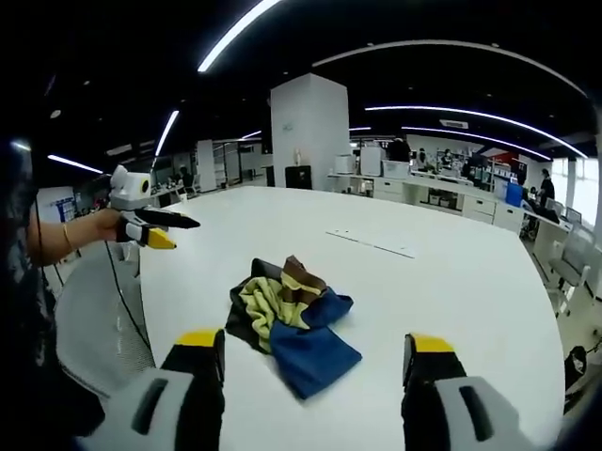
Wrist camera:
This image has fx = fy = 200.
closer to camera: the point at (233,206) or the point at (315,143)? point at (233,206)
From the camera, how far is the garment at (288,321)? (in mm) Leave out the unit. 245
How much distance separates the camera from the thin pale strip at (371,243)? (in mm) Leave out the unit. 551
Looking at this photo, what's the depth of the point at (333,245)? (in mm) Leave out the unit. 554
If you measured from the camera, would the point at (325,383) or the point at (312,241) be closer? point at (325,383)
